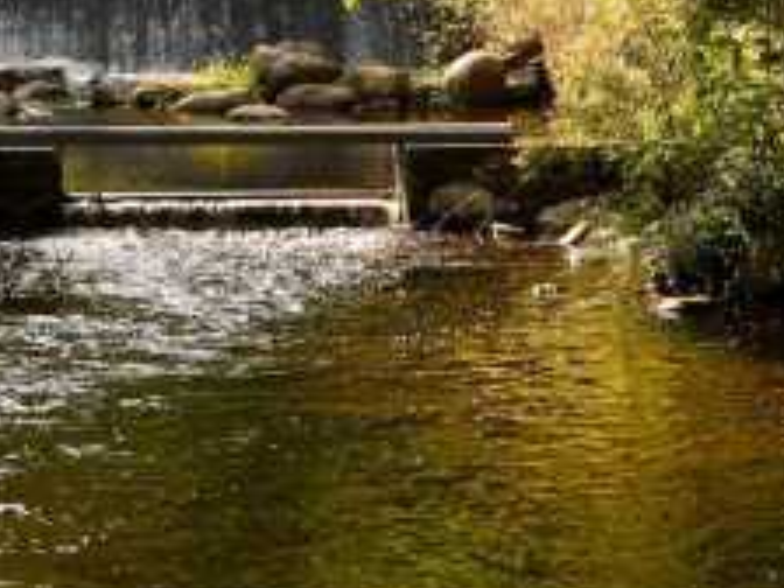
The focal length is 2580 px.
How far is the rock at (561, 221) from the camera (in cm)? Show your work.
Edge pixels: (534, 221), (589, 203)
Physical span ≈ 35.1 cm
Apparent span = √((589 - 534)² + (221 - 203)²) = 58 px
Distance from the camera = focal length · physical span / apparent span = 2580 · 35.1 / 58 = 1561.3 cm
